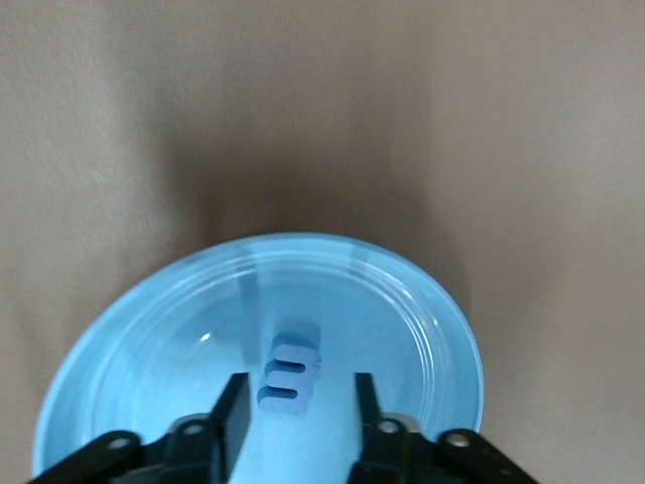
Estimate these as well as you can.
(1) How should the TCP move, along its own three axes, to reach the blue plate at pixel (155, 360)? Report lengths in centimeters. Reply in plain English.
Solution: Move 6.3 cm left, 1.2 cm up and 0.5 cm forward.
